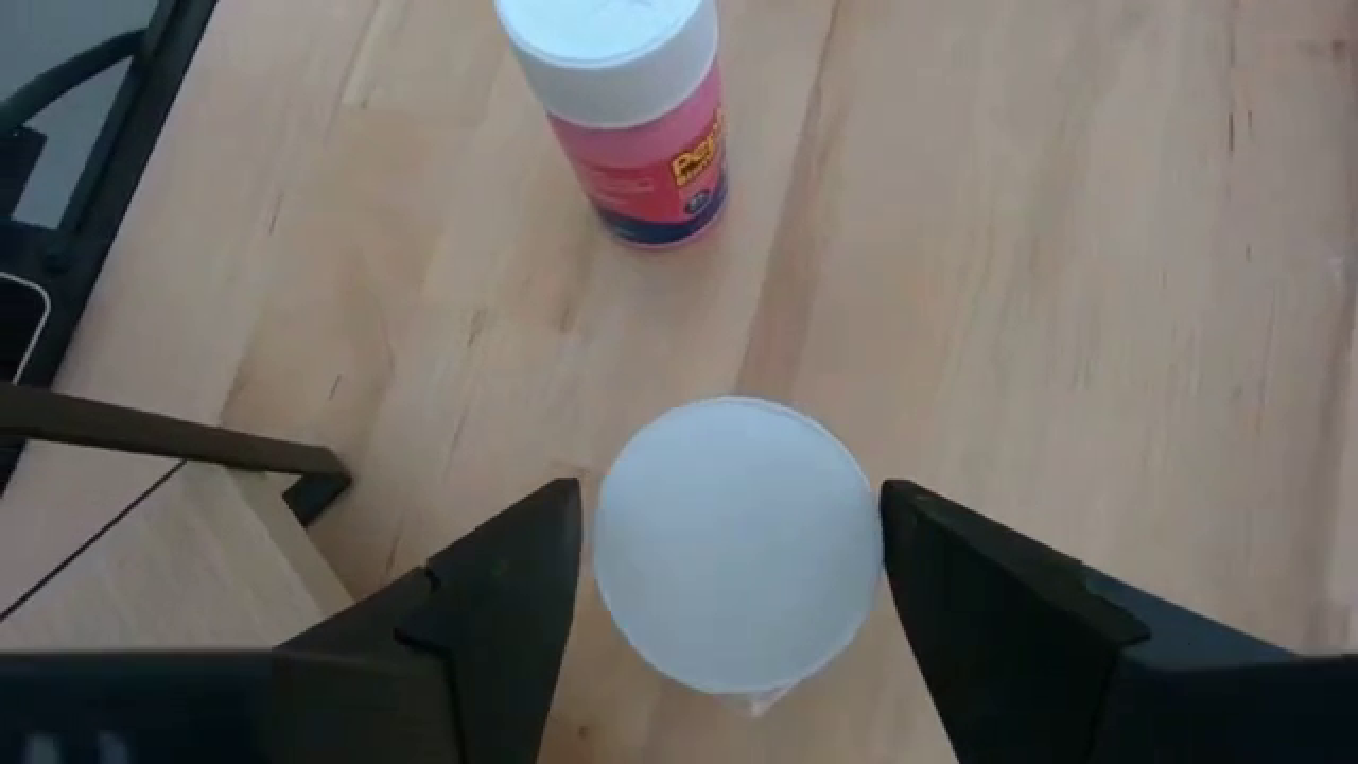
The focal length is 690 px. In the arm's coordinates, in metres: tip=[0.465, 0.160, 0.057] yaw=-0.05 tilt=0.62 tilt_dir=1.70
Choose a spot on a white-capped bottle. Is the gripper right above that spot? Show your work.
White-capped bottle: at (739, 540)
Going straight down, the gripper lands at: (740, 504)
Error right in the picture ≈ 0.000 m
Error up in the picture ≈ -0.006 m
Picture right, in the arm's axes = (cos(yaw), sin(yaw)) = (cos(-0.05), sin(-0.05)) = (0.999, -0.050)
Picture up, in the arm's axes = (-sin(yaw), cos(yaw)) = (0.050, 0.999)
Move = error right · picture right + error up · picture up = 0.000 · (0.999, -0.050) + (-0.006) · (0.050, 0.999) = (0.000, -0.006) m
New position = tip + move = (0.465, 0.160) + (0.000, -0.006) = (0.465, 0.154) m
Distance to move = √(0.000² + (-0.006)²) = 0.006 m
Lined up (within 0.02 m)? 0.006 < 0.02, so yes
